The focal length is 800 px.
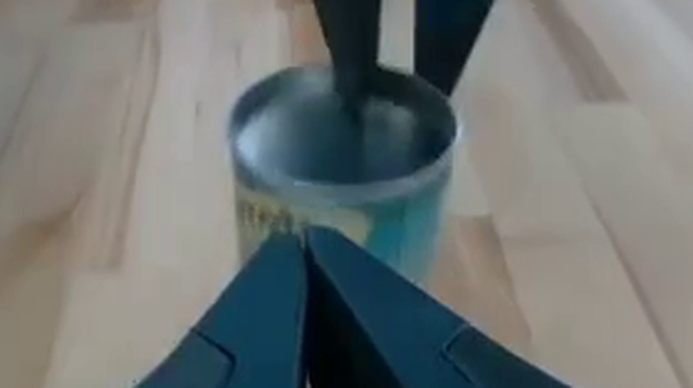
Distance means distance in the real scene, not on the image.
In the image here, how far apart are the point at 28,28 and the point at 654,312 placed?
0.37 m

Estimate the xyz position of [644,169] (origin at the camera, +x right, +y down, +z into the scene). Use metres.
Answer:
(0.130, -0.012, 0.381)

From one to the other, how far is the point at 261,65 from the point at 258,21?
0.173 feet

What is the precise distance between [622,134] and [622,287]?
0.10 meters

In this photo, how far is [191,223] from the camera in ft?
1.13

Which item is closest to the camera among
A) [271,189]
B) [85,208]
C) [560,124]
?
[271,189]

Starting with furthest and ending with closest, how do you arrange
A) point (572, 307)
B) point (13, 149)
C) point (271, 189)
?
point (13, 149) → point (572, 307) → point (271, 189)

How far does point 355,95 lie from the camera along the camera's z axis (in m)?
0.25

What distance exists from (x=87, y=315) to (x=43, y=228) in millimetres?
57

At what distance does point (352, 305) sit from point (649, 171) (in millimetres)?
326

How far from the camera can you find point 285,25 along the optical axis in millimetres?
476

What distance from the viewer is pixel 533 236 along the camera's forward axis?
0.35 m

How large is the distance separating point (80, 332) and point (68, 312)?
0.01 meters

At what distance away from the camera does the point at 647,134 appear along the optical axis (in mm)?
401

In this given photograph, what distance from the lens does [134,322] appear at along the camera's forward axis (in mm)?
302

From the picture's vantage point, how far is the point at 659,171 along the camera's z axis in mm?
380

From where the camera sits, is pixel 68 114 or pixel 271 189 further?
pixel 68 114

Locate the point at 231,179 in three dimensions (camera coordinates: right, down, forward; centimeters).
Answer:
(-5.4, -0.7, 36.8)

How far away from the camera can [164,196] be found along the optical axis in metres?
0.36

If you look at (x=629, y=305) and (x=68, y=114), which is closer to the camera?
(x=629, y=305)

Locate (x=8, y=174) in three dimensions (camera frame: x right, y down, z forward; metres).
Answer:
(-0.161, -0.009, 0.364)

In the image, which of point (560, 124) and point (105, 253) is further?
point (560, 124)

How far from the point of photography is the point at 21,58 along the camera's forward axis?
0.44 metres
